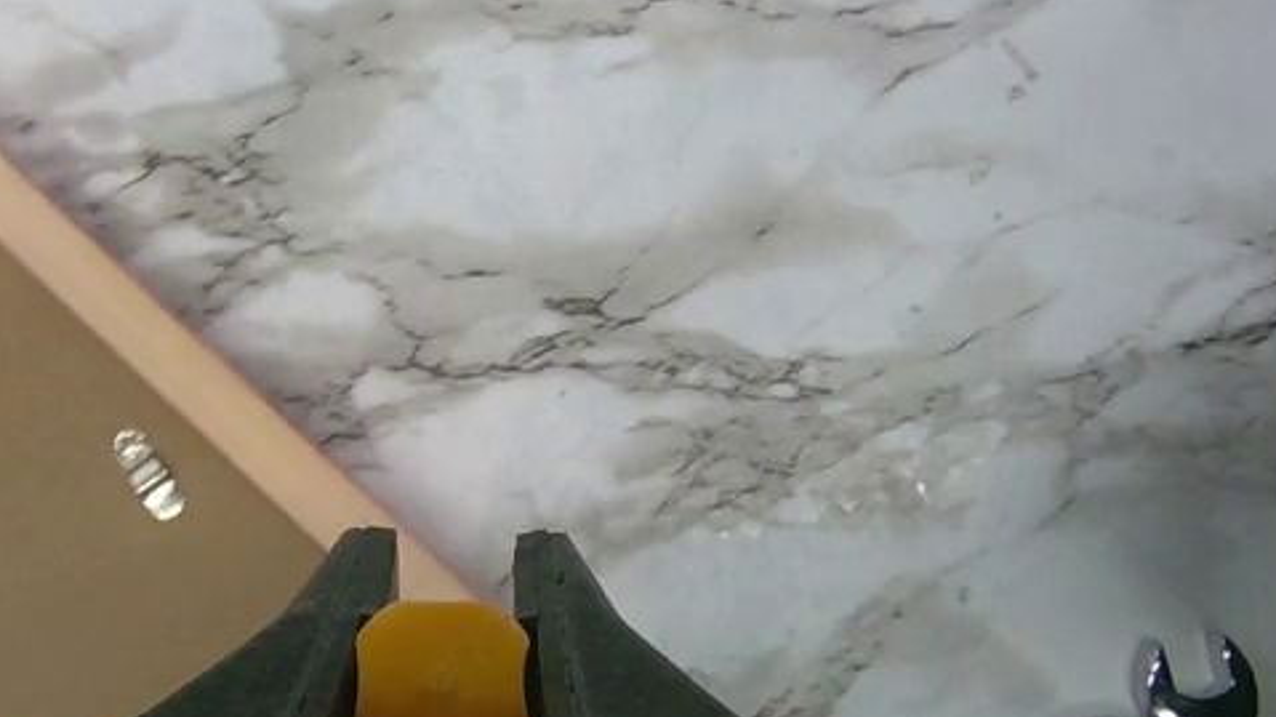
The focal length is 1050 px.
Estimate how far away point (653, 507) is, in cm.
24.9
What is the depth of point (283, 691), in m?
0.09
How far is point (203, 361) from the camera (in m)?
0.24
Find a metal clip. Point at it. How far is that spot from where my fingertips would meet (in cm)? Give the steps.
Where the fingertips would meet: pixel (465, 560), depth ≈ 14.9 cm
Metal clip: pixel (142, 475), depth ≈ 24.8 cm
Ahead = object depth - fingertip depth = 24.8 - 14.9 = 9.9 cm
Right of the fingertips ≈ -8.1 cm
Down from the fingertips ≈ -0.7 cm
Straight-line distance = sqrt(ahead^2 + right^2 + down^2) = sqrt(9.9^2 + (-8.1)^2 + (-0.7)^2) = 12.8 cm
